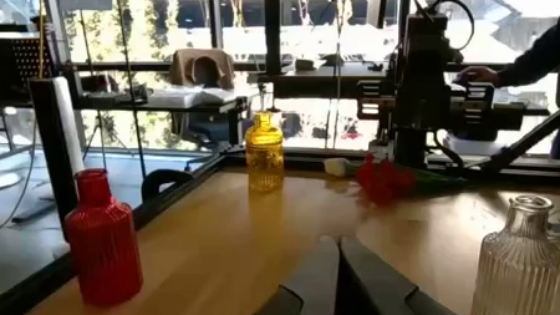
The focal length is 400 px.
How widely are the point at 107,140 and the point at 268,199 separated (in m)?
3.140

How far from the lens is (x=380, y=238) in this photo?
1.677 ft

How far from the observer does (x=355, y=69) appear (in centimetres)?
124.2

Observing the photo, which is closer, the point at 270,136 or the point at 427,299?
the point at 427,299

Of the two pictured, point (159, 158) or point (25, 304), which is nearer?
point (25, 304)

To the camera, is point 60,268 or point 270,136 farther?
point 270,136

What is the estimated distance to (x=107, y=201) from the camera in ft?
1.312

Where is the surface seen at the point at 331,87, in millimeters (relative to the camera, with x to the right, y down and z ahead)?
(143, -189, 1112)

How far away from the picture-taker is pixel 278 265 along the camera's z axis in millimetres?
455

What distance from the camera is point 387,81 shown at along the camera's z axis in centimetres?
56.7

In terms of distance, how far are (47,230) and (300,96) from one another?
2287 mm

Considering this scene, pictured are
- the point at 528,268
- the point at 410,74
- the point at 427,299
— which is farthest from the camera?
the point at 410,74

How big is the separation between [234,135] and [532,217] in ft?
7.522

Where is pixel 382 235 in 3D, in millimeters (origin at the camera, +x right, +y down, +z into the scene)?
(135, 103, 518)

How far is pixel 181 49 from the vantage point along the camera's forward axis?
3.146m

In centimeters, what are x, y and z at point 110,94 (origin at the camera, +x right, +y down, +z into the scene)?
(-99.0, -36.7, 243.5)

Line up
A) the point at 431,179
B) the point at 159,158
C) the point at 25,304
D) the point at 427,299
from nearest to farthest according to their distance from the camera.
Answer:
the point at 427,299
the point at 25,304
the point at 431,179
the point at 159,158

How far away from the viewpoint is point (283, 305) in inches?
2.58

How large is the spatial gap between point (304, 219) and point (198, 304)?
222mm

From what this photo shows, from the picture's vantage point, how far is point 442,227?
1.761 feet

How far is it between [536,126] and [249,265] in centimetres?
54.8

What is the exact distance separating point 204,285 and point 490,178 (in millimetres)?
545

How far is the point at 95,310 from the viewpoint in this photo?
38.7 cm
